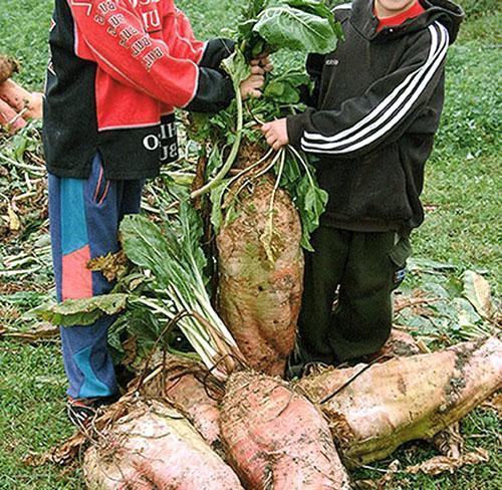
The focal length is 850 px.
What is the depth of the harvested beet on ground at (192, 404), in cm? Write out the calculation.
Opposite edges: (147, 386), (219, 449)
Actual size ≈ 35.4 cm
Apparent size = √((219 - 147)² + (449 - 386)²) = 96 px
Distance from the camera = focal length · actual size / apparent size = 850 · 35.4 / 96 = 313.4 cm
